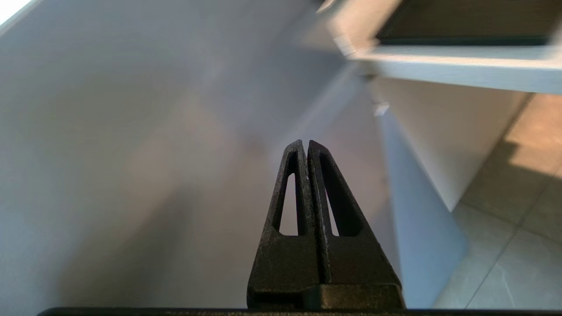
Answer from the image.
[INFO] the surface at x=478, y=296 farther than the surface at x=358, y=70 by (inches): 17.4
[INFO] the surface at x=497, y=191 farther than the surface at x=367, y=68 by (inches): 19.8
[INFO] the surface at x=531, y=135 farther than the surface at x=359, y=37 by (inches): 21.5
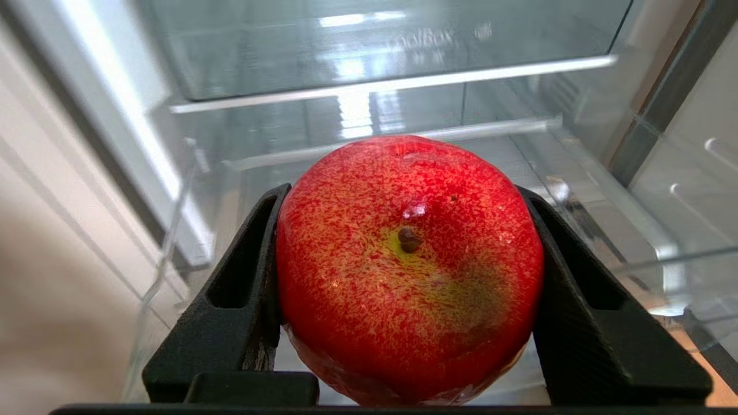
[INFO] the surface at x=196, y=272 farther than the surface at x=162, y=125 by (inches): 4.1
